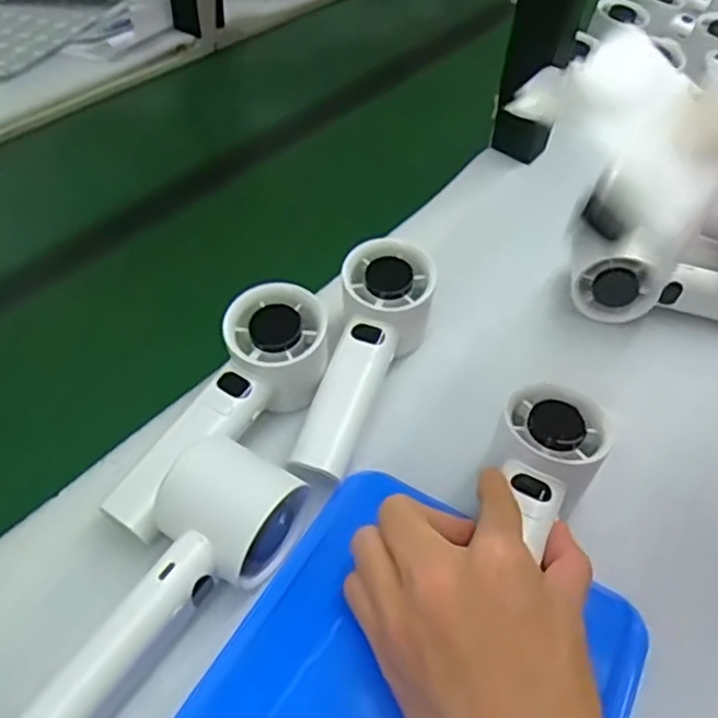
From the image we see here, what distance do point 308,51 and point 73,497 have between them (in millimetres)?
741

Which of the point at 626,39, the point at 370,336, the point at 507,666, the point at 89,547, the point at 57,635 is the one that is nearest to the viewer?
the point at 507,666

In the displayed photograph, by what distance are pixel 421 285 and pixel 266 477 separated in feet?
0.541

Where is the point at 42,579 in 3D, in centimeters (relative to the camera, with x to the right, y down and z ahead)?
(-15.6, 10.8, 34.3)

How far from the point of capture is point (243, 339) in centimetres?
39.6

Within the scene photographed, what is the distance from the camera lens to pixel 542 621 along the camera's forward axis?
25.8 cm

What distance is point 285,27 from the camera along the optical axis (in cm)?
90.3

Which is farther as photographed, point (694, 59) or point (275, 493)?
point (694, 59)

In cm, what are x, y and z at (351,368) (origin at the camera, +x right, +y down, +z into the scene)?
(-0.4, 0.5, 41.0)

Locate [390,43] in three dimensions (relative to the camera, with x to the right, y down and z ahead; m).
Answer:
(0.045, -0.454, 1.004)

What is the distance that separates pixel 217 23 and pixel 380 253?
47.8 centimetres

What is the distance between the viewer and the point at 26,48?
0.717m

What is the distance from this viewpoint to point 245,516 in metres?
0.333

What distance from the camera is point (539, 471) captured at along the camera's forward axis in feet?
1.155

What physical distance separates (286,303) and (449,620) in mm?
212

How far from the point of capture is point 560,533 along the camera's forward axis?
332 mm

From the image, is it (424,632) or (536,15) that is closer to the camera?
(424,632)

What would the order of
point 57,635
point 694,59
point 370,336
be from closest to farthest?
point 57,635
point 370,336
point 694,59

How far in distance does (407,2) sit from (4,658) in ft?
3.188

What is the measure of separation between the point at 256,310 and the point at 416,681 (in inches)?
8.78

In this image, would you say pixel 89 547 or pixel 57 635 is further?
pixel 89 547

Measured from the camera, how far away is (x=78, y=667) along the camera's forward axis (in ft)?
0.981

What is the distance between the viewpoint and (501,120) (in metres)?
0.620
